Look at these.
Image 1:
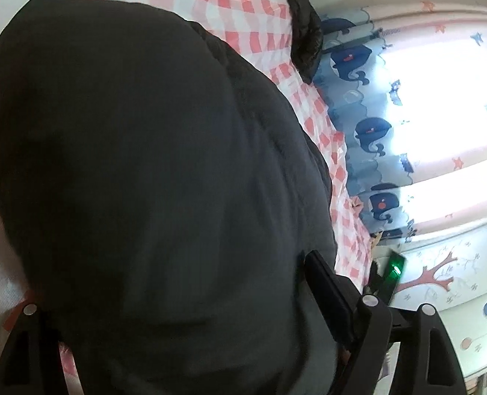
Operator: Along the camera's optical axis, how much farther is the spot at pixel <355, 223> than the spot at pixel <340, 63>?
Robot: About 43.2 cm
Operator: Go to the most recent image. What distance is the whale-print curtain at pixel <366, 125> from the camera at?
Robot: About 110.6 cm
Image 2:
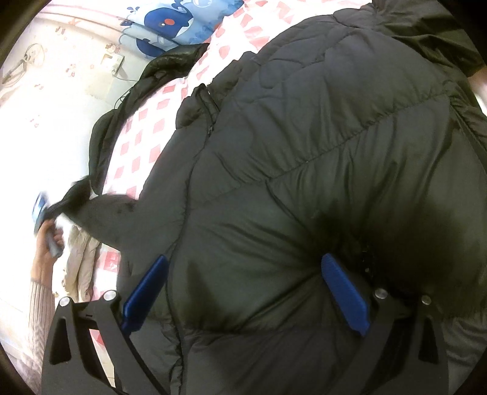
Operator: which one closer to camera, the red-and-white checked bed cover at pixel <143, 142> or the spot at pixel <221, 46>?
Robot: The spot at pixel <221, 46>
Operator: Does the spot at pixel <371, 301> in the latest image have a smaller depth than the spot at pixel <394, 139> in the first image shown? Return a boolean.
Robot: True
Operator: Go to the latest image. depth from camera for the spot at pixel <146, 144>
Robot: About 59.2 cm
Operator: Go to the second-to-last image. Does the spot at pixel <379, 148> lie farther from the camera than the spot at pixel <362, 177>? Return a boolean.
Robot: False
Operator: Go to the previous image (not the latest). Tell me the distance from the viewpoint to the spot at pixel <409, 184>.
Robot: About 123.5 cm
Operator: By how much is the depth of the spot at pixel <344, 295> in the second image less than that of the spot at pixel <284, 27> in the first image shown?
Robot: 51.0 cm
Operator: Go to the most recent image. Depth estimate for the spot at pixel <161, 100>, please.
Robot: About 63.5 cm
